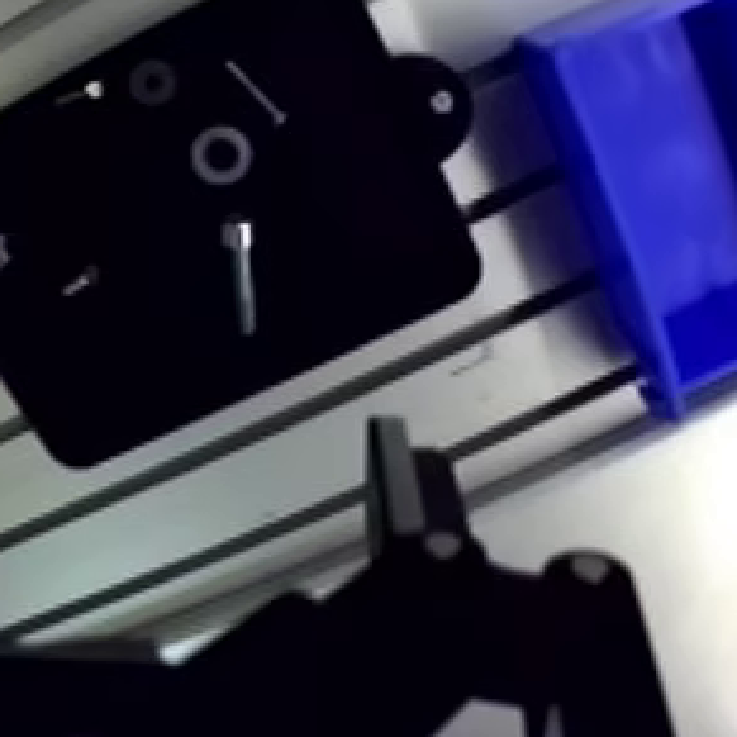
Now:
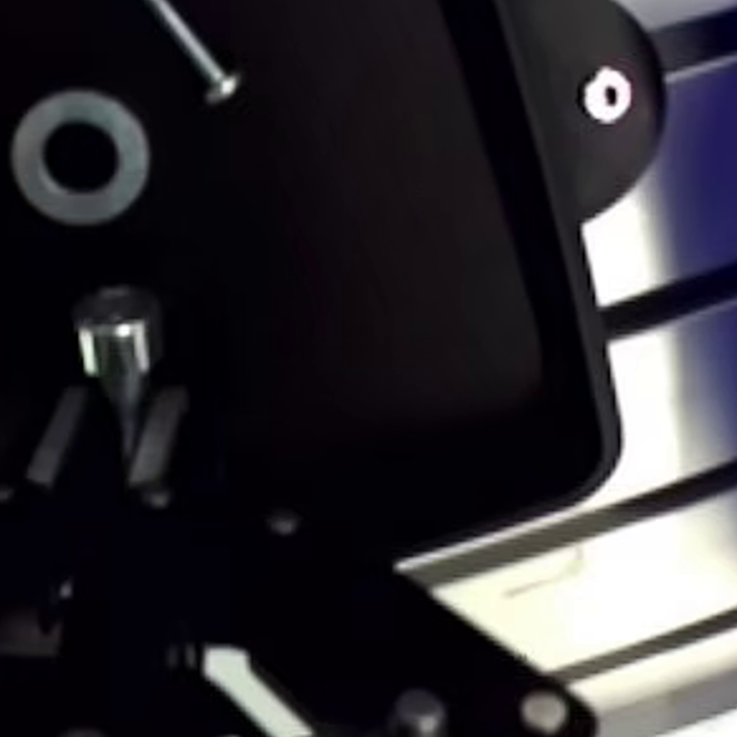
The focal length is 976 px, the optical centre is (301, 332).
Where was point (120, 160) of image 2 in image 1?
[238, 155]
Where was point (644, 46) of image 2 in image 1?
[456, 79]
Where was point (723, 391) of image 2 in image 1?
[542, 244]
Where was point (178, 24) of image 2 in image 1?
[258, 93]
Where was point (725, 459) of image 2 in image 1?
[555, 284]
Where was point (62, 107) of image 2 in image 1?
[212, 133]
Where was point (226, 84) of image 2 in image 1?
[281, 117]
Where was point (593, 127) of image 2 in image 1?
[437, 115]
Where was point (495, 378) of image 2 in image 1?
[418, 243]
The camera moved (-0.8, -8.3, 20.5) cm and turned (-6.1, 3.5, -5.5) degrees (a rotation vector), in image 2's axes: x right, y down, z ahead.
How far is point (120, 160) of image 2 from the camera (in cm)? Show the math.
Same point in image 1: (238, 155)
Lens distortion: small
Corrected for the turn = (238, 155) rotated by (6.1, -3.5, 5.5) degrees = (198, 36)
Disparity in y = 36 − 160 = -124 px
Pixels from centre = 36 − 332 = -296 px
Depth = (focal length × move down − pixels from centre × move ahead) / disparity = (976 × (-8.3) − (-296) × 20.5) / (-124) = (-8100.8 − (-6068)) / (-124) = -2032.8 / (-124) = 16.4 cm
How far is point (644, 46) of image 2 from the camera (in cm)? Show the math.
Same point in image 1: (456, 79)
Lens distortion: too large to triangulate
Depth ≈ 14.8 cm
